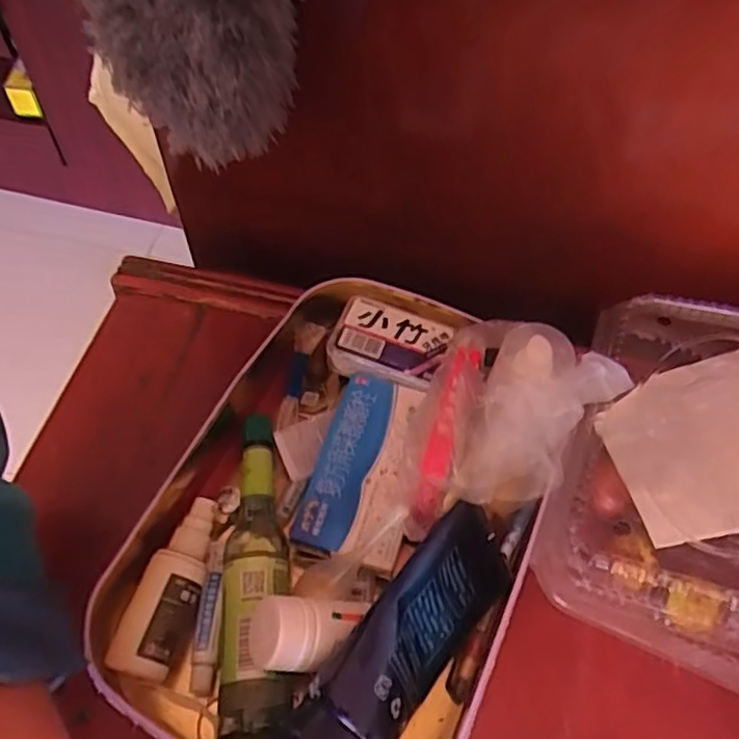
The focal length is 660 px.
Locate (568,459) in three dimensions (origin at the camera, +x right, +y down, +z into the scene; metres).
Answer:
(0.123, 0.056, 0.407)

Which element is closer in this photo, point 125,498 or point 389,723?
point 389,723

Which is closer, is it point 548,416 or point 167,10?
point 167,10

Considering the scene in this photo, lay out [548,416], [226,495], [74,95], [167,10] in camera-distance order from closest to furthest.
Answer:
[167,10]
[548,416]
[226,495]
[74,95]

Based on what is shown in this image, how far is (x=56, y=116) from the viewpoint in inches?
55.93

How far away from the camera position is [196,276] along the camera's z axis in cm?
54.2

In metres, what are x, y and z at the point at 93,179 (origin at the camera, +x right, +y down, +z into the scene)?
(-0.615, -0.425, 1.480)

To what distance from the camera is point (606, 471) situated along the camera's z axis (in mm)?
434

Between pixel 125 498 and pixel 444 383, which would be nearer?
pixel 444 383

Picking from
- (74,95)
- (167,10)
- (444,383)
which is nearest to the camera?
(167,10)

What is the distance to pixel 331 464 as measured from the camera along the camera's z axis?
42.4 cm

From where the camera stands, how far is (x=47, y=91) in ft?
4.494

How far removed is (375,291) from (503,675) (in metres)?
0.260

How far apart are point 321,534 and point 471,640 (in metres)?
0.108

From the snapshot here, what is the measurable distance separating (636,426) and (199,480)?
295mm

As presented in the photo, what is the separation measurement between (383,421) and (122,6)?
0.903 feet

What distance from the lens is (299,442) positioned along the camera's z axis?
1.488 feet

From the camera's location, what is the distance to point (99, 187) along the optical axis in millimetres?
1478

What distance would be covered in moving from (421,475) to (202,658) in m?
0.159

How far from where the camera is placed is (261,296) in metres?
0.533

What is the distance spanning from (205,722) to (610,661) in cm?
24.3

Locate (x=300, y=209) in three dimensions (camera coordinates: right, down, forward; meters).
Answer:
(-0.055, -0.129, 0.530)

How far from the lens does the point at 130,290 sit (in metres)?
0.532
